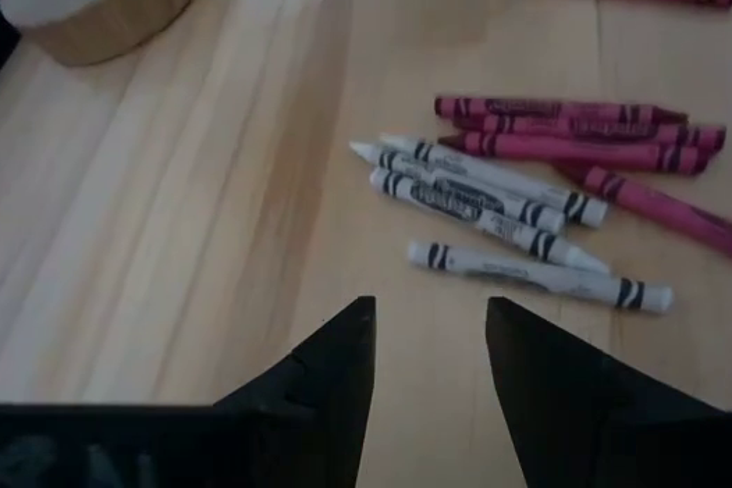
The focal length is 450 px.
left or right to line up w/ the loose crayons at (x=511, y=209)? right
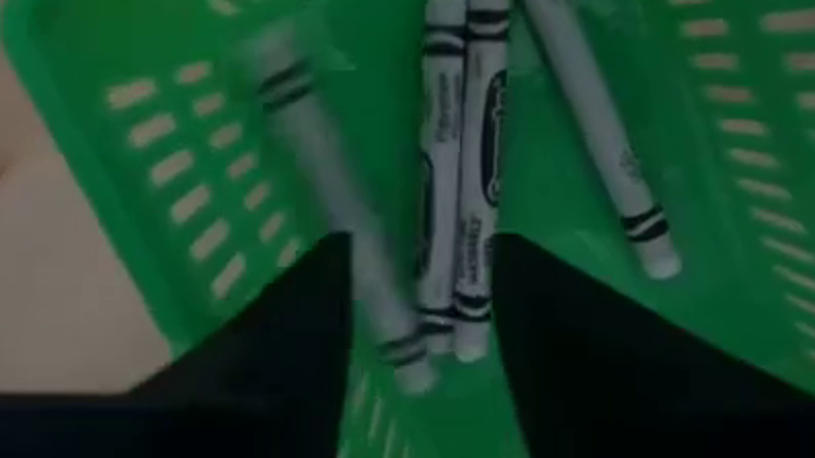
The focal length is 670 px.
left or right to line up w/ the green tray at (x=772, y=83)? right
